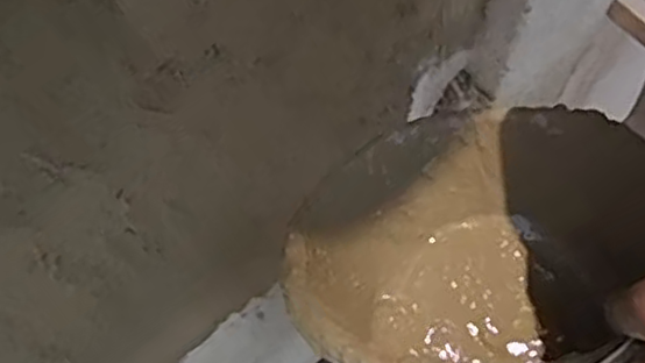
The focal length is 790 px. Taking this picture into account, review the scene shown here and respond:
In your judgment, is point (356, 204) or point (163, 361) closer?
point (356, 204)

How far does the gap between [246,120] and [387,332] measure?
313mm

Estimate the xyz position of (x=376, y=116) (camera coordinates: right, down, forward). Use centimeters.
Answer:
(7.5, -8.9, 109.1)

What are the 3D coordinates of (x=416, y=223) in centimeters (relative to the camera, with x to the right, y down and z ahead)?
(7.3, 3.3, 61.9)

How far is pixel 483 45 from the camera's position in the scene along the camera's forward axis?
1.27 meters

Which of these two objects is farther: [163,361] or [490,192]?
[163,361]

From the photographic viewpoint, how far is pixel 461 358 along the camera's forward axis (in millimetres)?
584

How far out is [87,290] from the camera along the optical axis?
83.9 centimetres

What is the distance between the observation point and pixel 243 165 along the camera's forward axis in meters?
0.90

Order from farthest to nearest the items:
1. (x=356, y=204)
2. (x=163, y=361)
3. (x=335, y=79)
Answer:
1. (x=163, y=361)
2. (x=335, y=79)
3. (x=356, y=204)

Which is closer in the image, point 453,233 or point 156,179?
point 453,233

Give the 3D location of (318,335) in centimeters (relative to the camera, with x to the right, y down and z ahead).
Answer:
(-0.2, 8.9, 45.7)

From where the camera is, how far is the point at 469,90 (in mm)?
1349

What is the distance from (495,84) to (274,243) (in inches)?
18.20

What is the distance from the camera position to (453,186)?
612 millimetres

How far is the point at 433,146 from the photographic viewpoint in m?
0.60

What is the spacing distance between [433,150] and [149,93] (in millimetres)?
245

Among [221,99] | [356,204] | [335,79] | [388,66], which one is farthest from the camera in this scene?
[388,66]

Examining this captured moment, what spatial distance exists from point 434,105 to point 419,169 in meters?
0.80

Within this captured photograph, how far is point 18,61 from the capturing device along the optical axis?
523 millimetres

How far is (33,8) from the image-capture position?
0.50m

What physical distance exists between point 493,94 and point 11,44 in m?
0.97

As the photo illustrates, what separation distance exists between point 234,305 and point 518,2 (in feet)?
2.23
